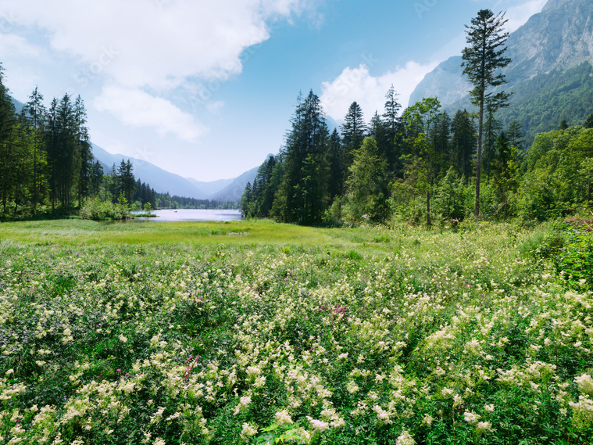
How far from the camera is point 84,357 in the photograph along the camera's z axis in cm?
437

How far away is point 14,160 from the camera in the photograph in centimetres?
3757

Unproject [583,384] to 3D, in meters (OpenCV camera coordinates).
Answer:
(3.12, 1.77, 3.23)

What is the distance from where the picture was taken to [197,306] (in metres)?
6.57

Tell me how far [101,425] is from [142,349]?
74.2 inches

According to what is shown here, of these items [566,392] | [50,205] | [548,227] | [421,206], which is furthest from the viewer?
[50,205]

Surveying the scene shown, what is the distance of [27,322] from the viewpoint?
506 cm

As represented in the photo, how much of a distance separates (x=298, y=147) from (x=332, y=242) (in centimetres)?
2972

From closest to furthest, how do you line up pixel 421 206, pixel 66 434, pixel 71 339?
pixel 66 434 → pixel 71 339 → pixel 421 206

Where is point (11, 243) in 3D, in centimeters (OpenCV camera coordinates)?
(-1558, 115, 1388)

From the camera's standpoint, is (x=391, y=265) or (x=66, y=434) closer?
(x=66, y=434)

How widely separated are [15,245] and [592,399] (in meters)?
20.5

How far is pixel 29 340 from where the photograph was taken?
4667 millimetres

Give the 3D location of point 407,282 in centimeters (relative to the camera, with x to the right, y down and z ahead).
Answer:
(367, 202, 948)

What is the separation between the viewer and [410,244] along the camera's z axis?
18.7 meters

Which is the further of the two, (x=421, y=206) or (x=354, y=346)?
(x=421, y=206)

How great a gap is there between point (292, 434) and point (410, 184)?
3137 centimetres

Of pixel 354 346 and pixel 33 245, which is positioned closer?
pixel 354 346

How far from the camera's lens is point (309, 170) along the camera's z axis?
41.3 meters

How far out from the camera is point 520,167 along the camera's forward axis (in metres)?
59.1

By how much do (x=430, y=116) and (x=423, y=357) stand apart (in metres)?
27.2

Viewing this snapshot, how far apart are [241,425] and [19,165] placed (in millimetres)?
55519

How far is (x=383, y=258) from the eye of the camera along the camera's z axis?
41.5 feet
